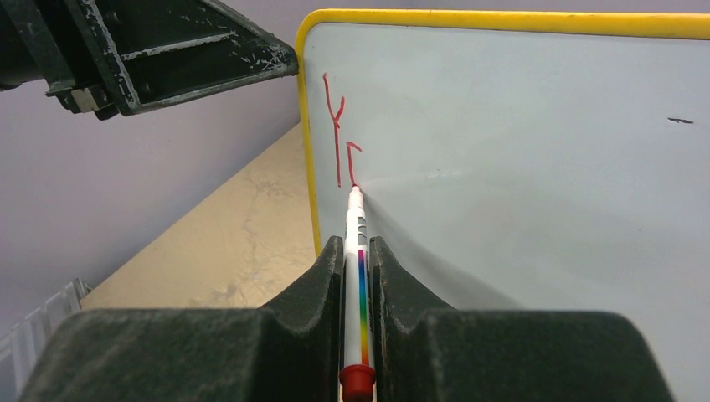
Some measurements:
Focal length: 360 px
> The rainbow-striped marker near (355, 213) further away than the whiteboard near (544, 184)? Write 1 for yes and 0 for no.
1
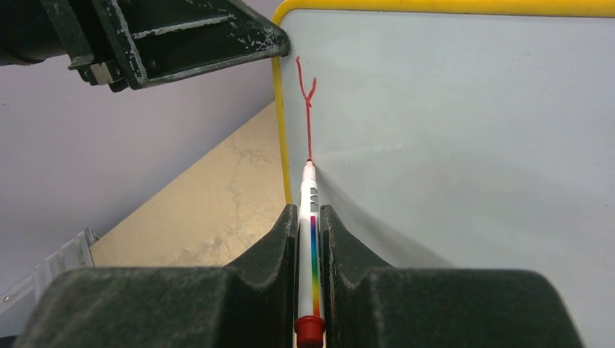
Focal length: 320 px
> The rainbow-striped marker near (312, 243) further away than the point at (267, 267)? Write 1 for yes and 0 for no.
1
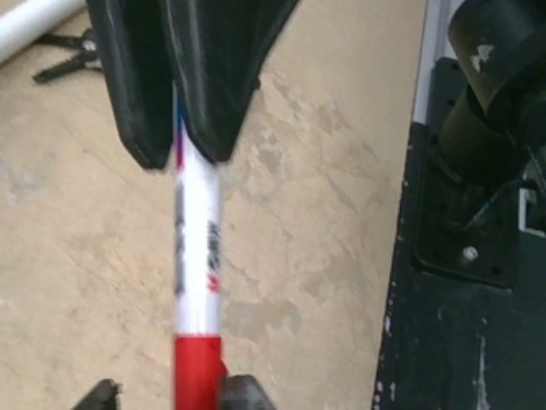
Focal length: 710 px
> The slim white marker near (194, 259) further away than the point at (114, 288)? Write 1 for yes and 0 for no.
0
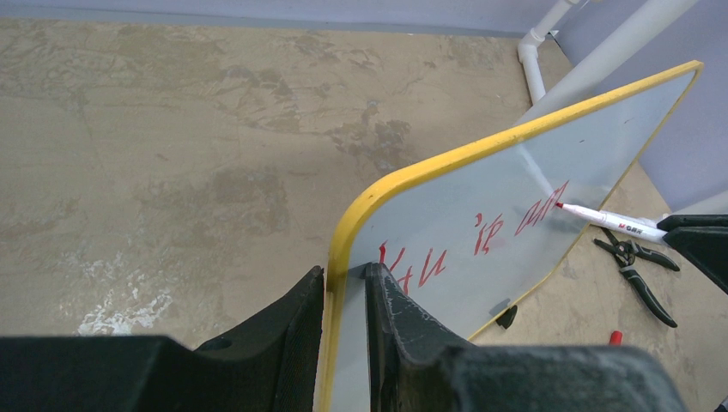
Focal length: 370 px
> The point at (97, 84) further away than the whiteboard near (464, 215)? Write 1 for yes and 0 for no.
1
